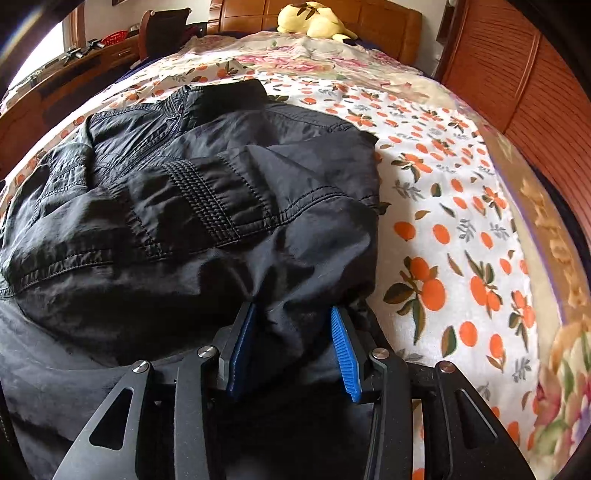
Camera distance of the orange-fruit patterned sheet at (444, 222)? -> Maybe 16.9 centimetres.
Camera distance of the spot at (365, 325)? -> Maybe 10.0 centimetres.
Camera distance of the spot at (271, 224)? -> Maybe 12.2 centimetres.
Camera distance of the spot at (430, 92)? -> Maybe 44.8 centimetres.
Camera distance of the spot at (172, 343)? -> Maybe 8.7 centimetres.
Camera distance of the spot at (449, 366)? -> Maybe 5.9 centimetres.
